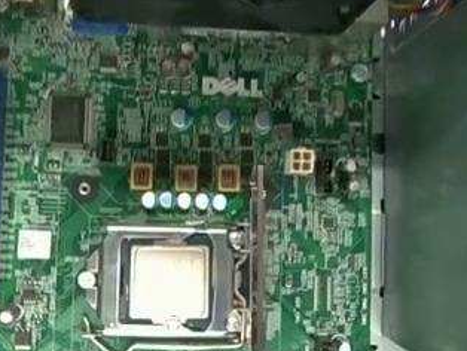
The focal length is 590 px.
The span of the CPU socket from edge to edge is 58 mm.
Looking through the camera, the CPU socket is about 245 mm away.
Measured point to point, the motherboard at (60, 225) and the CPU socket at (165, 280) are 50 mm apart.
